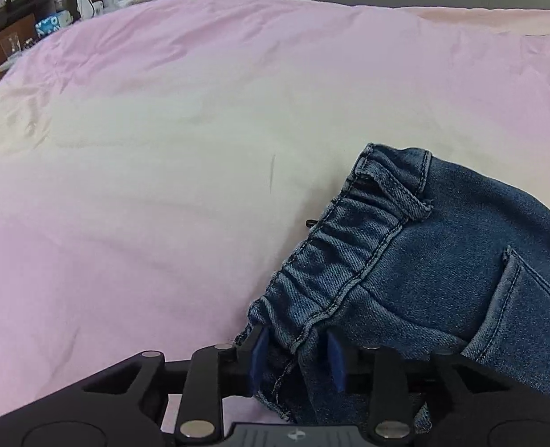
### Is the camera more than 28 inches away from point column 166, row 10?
No.

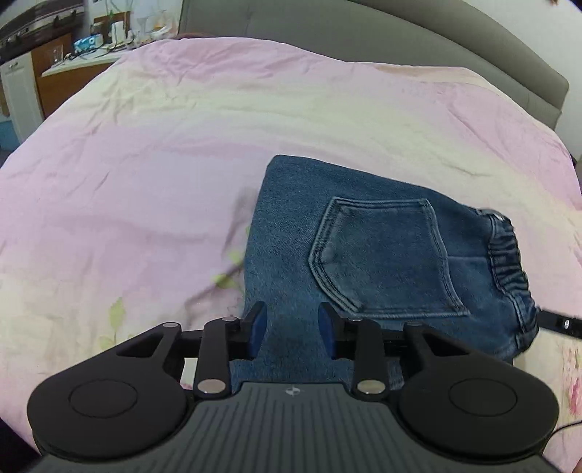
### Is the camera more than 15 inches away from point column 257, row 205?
No.

